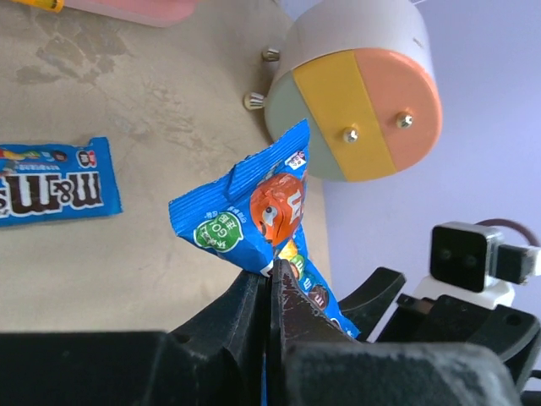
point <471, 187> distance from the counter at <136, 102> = 23 inches
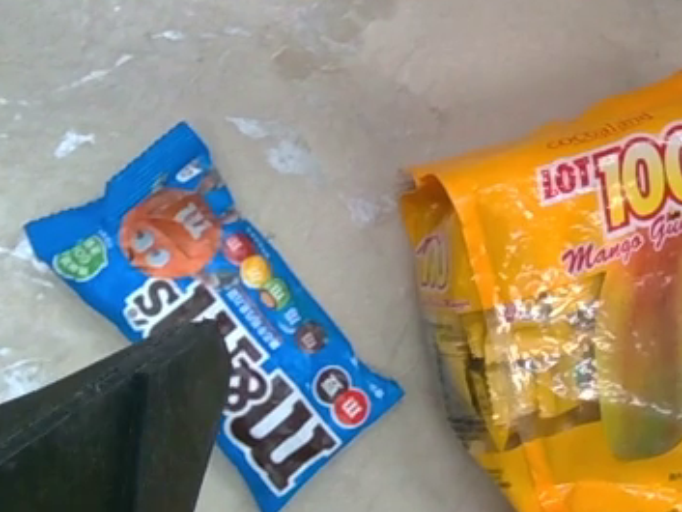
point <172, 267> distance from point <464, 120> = 5 inches
